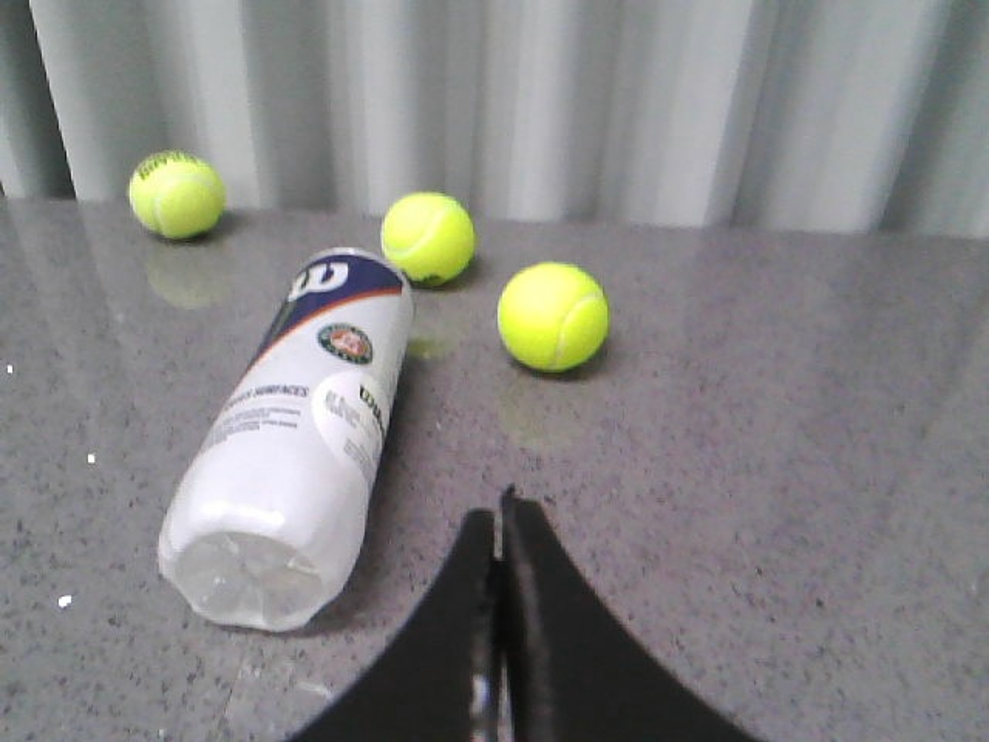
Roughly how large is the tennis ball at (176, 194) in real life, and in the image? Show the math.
True size ≈ 6.4 cm
Opposite edges: (158, 232), (195, 157)
Size in the image = sqrt((195 - 158)^2 + (232 - 157)^2) = 84 px
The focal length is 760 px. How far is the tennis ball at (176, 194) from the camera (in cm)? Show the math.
Distance from the camera = focal length * true size / size in the image = 760 * 6.4 / 84 = 57.9 cm
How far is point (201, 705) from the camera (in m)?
0.279
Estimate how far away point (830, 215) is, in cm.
69.2
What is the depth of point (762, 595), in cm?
33.0
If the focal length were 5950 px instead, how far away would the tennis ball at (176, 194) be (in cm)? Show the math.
Distance from the camera = focal length * true size / size in the image = 5950 * 6.4 / 84 = 453.3 cm
